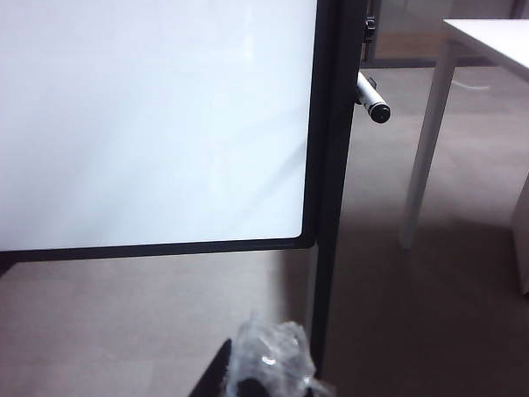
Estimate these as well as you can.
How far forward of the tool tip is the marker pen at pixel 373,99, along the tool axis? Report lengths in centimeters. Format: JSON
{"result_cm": 25.8}
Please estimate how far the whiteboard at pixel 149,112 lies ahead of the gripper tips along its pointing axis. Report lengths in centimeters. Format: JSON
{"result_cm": 27.5}
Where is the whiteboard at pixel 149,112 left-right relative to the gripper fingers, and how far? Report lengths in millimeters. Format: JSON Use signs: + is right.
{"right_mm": -109}
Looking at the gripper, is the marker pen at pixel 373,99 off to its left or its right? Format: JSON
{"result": "right"}
